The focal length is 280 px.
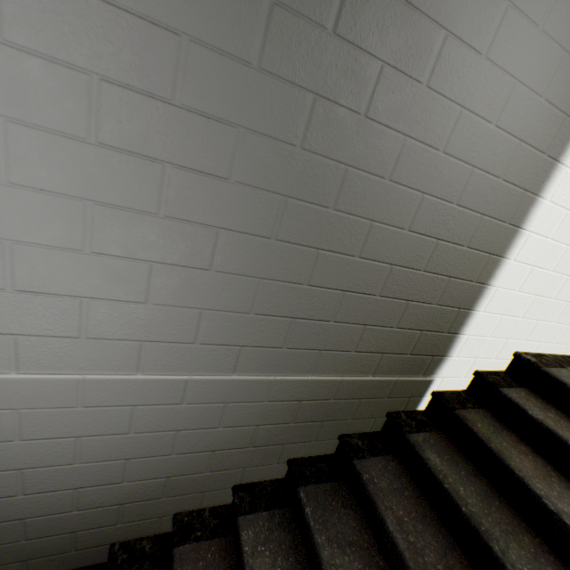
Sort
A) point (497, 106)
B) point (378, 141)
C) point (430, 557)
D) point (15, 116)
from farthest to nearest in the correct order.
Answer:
point (430, 557)
point (497, 106)
point (378, 141)
point (15, 116)

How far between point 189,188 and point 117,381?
32.5 inches

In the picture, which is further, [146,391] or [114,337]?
[146,391]

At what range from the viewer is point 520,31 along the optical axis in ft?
3.47

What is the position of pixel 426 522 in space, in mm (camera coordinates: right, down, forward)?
(707, 1188, 1427)

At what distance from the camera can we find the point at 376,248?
1.27 metres

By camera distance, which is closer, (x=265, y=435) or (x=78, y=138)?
(x=78, y=138)

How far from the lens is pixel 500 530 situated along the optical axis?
1.31 meters

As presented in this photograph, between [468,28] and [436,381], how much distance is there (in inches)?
71.1

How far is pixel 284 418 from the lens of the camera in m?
1.56

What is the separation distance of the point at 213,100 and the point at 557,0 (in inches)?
52.5

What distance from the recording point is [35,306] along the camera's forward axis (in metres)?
0.94

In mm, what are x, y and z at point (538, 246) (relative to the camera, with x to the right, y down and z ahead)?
(1437, -220, 1616)

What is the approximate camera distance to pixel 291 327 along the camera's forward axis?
1.31m

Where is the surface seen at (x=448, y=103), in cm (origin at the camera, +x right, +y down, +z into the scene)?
(62, -69, 109)

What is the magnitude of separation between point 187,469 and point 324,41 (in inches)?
76.3

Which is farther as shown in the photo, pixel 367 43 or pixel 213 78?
pixel 367 43

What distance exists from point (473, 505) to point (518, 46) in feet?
6.56

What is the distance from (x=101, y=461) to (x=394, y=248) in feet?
5.43

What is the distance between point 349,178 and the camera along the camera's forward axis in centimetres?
109

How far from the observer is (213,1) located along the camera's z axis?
2.50 ft

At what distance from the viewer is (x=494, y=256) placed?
1.54 m

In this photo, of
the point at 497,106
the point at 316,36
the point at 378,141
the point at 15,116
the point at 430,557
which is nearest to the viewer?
the point at 15,116
